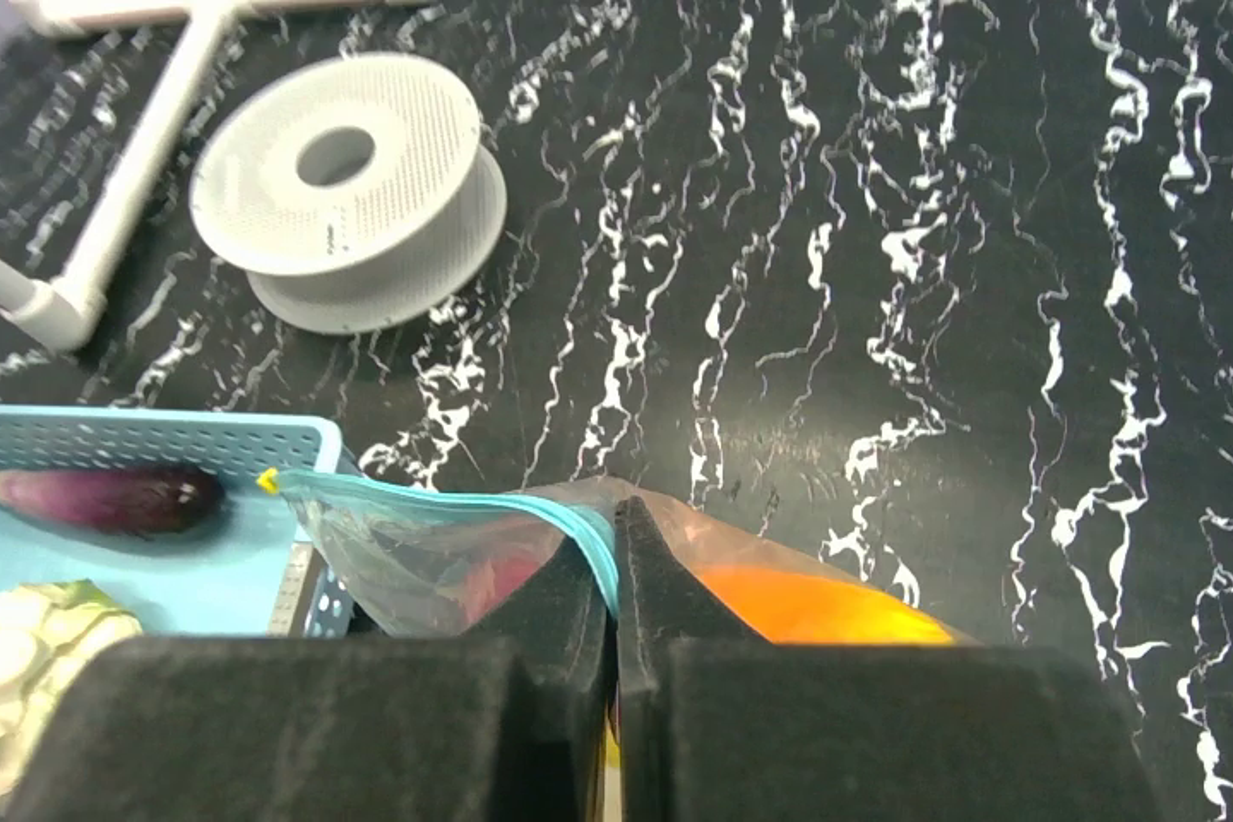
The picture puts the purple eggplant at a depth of 16 in.
